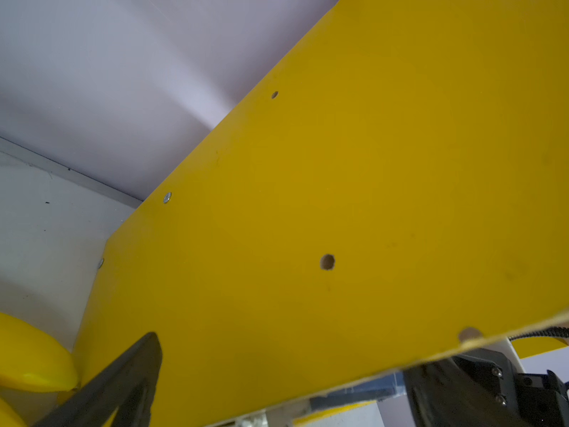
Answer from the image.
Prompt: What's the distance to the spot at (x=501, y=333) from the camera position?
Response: Roughly 0.057 meters.

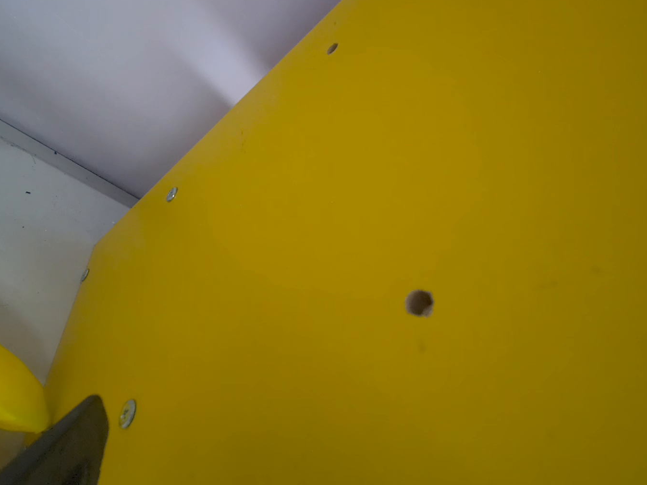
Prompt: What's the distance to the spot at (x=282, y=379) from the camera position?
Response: Roughly 0.094 meters.

